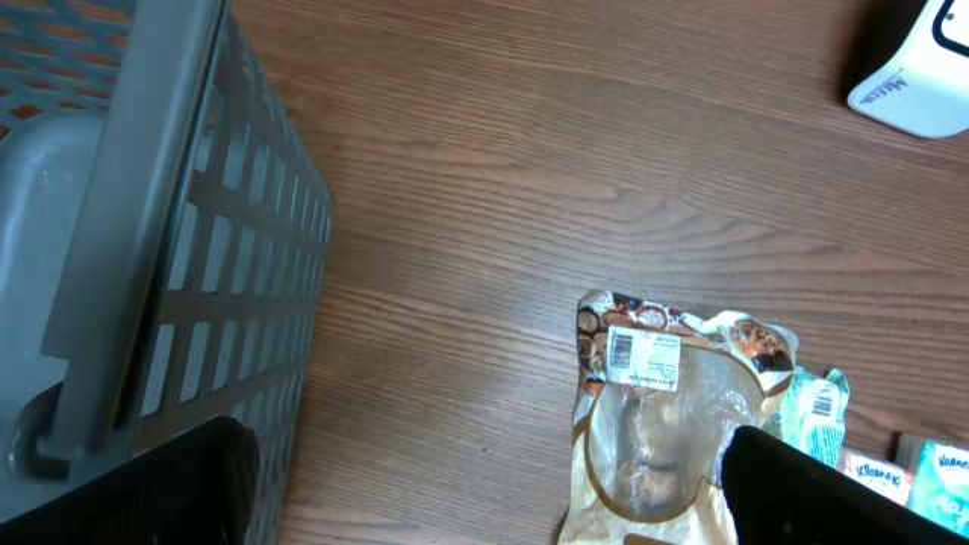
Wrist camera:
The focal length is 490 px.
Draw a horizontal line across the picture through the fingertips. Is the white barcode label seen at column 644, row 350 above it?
yes

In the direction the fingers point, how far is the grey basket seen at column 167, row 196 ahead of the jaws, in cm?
2.7

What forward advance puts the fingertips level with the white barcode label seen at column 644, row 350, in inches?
8.4

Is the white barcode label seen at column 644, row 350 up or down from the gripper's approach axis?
down

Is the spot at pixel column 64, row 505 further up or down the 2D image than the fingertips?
down

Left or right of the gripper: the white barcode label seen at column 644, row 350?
right

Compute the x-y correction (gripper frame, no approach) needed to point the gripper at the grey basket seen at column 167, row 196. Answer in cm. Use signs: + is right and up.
[-6.5, 4.2]

